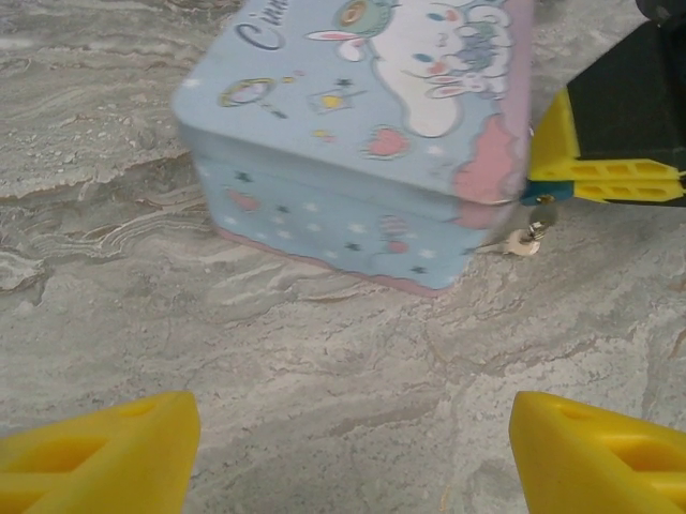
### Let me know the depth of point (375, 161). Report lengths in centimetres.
Roughly 13.7 centimetres.

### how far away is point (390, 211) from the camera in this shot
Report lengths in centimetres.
I'd estimate 15.0 centimetres.

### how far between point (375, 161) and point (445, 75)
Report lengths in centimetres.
Approximately 5.3 centimetres.

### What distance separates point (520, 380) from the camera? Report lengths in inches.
Close to 7.3 inches.

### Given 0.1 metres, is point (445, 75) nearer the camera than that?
No

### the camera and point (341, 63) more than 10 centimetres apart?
Yes

